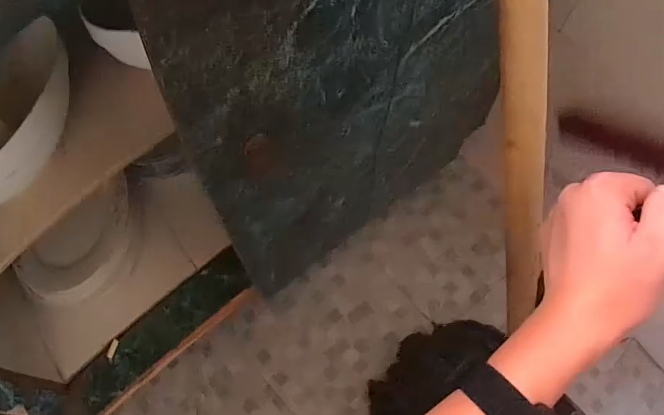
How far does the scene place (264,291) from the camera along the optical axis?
2.148 ft

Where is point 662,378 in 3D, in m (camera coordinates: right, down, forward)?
(0.657, 0.357, 0.726)

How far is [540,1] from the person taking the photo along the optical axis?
0.748 ft

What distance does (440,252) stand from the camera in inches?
34.20

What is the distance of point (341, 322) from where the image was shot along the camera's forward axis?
80.3cm

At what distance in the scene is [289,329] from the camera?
2.627 ft

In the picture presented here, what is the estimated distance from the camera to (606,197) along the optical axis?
227mm

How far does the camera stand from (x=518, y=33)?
24.5cm

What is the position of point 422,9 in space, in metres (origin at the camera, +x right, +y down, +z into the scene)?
(0.069, -0.172, 0.373)

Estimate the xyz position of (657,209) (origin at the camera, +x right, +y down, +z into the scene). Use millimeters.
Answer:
(166, -1, 197)

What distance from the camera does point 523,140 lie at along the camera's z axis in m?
0.295

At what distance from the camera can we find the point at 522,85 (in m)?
0.268
